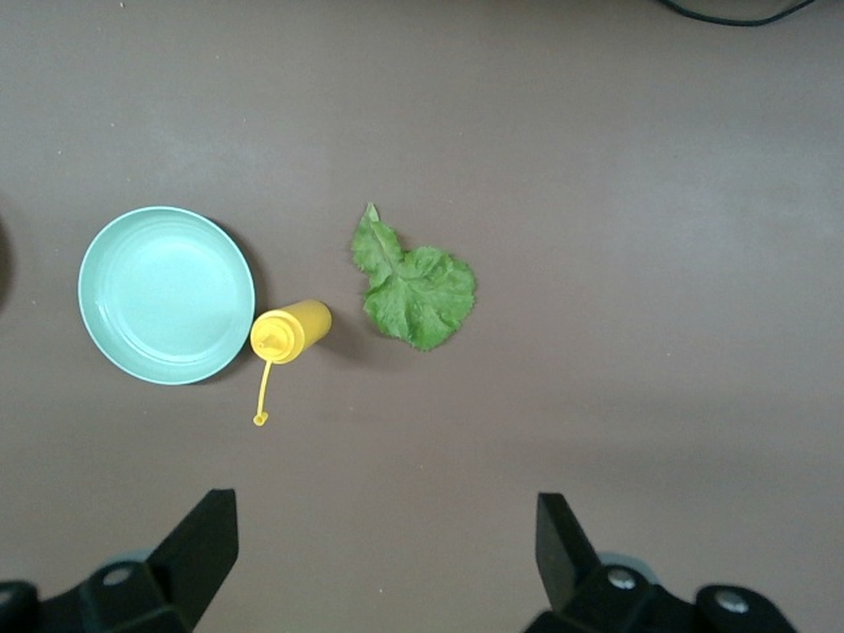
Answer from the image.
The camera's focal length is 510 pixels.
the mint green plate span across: 0.195 meters
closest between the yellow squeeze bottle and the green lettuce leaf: the yellow squeeze bottle
